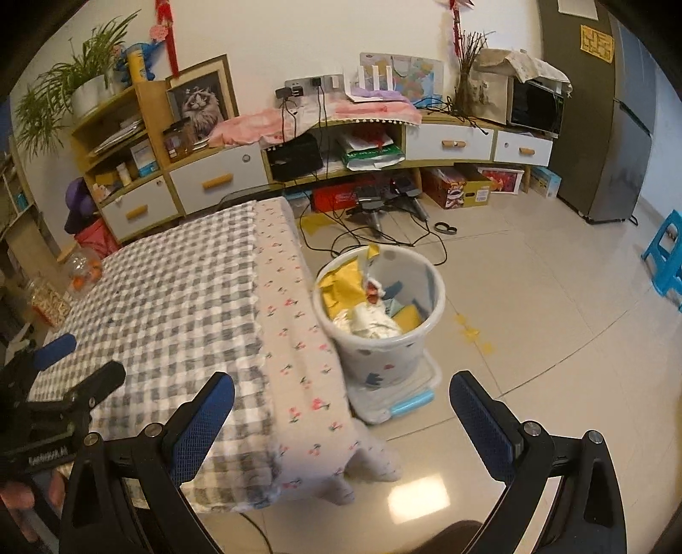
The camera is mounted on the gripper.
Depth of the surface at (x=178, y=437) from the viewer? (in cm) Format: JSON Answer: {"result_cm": 6.1}
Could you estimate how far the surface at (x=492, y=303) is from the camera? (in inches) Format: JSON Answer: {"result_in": 27.7}
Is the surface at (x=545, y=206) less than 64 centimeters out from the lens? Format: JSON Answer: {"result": false}
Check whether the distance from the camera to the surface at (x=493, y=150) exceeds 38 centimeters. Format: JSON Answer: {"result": true}
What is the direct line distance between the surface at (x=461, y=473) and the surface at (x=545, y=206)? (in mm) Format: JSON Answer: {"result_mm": 1434}
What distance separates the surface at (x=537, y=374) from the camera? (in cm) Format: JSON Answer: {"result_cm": 53.3}
